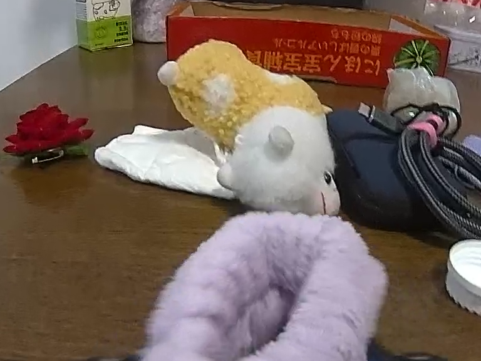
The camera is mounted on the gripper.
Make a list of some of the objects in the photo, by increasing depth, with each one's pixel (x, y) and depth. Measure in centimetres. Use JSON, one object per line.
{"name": "plush toy", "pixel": [270, 128], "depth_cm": 23.3}
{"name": "dark blue pouch", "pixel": [373, 190], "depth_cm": 24.6}
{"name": "red artificial flower", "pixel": [44, 127], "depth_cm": 28.5}
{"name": "white cloth", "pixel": [188, 160], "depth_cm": 29.1}
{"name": "red cardboard box", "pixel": [346, 46], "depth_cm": 49.5}

